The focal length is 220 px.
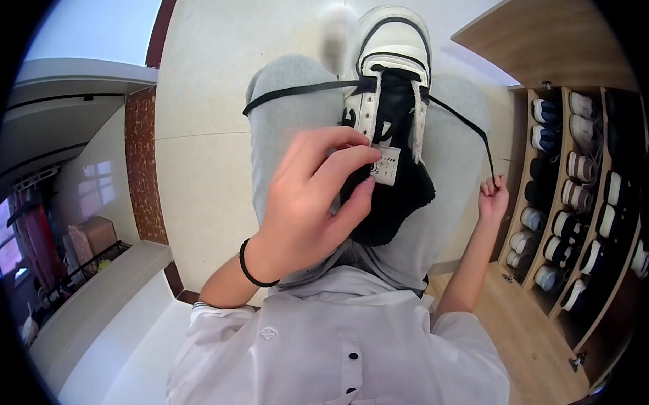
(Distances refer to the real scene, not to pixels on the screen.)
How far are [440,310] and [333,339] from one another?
269 millimetres

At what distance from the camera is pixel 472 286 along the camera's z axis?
1.077 ft

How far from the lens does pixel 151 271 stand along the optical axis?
2.594 ft

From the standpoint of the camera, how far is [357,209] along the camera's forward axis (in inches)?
6.87

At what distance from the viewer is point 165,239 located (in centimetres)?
89.5

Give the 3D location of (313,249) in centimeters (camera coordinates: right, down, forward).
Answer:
(-0.9, 3.8, 17.5)

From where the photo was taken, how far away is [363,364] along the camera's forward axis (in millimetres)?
191

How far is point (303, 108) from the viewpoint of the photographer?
0.610 ft

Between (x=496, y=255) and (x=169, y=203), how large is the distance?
1.445 m

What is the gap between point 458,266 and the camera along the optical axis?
1.253ft

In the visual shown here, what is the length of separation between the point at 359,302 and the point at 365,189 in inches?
9.06

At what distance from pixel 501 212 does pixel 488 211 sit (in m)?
0.036

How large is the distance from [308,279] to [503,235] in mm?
867

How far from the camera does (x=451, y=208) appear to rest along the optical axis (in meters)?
0.235

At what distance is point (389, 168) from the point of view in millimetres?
212

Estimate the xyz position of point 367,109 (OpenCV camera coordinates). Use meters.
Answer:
(0.038, -0.083, 0.181)

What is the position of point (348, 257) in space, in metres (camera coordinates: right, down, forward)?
(0.044, 0.101, 0.392)

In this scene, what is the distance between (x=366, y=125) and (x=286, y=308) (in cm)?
25.5
